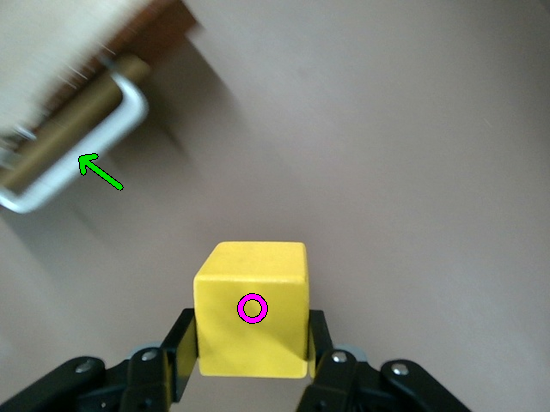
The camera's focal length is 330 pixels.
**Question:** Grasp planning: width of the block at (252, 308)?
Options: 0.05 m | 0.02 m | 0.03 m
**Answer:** 0.05 m

